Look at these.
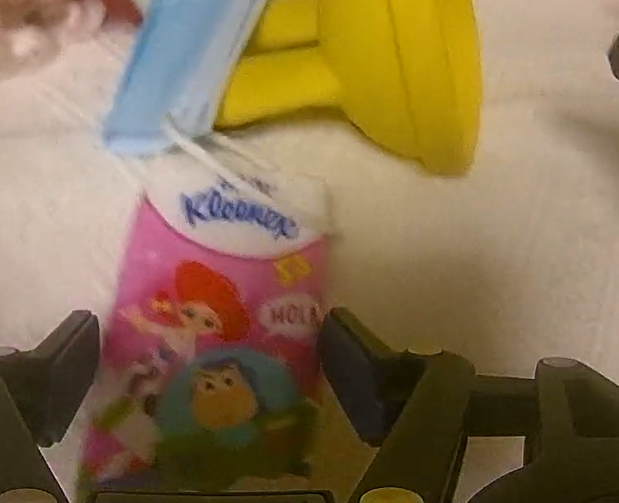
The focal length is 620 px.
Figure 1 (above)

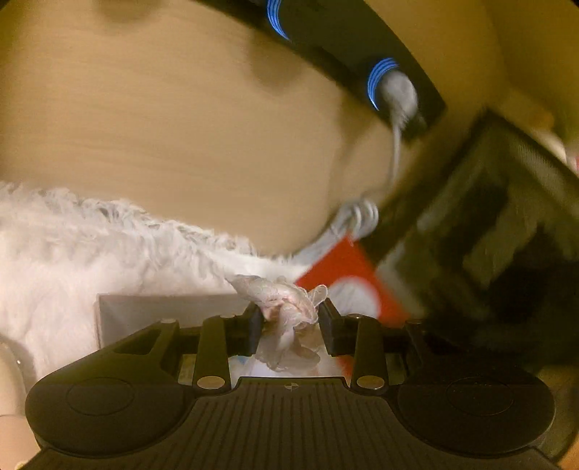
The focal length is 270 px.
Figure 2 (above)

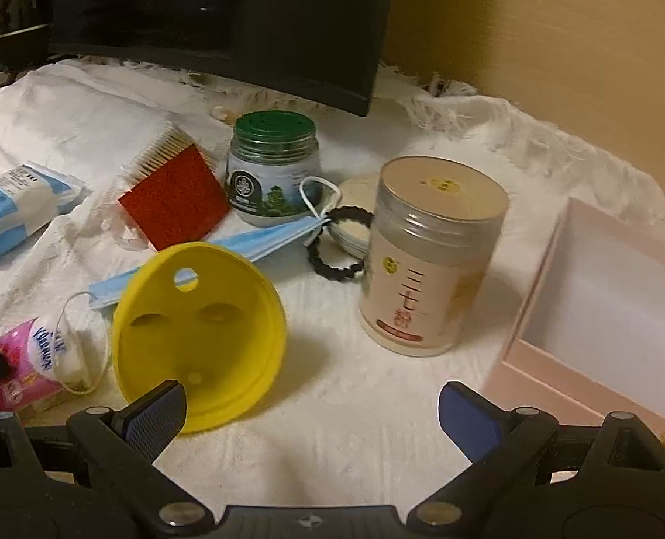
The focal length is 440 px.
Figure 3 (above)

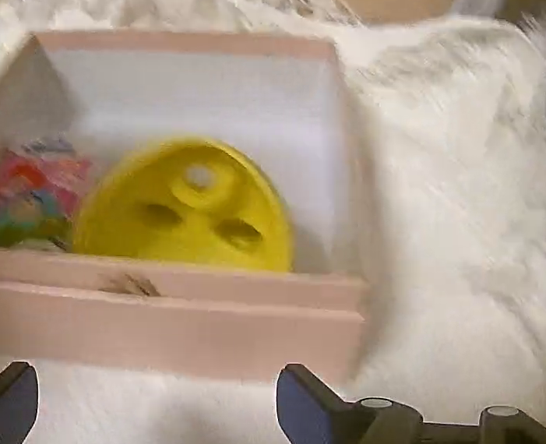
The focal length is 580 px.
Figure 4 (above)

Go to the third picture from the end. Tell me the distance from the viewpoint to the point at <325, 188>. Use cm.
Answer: 36.3 cm
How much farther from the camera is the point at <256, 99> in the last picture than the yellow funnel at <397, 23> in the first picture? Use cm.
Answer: 21.1 cm
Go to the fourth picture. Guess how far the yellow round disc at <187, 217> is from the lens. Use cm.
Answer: 26.2 cm
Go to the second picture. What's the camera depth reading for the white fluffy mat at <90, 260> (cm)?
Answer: 19.8 cm
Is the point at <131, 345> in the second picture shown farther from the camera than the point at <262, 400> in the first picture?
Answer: no
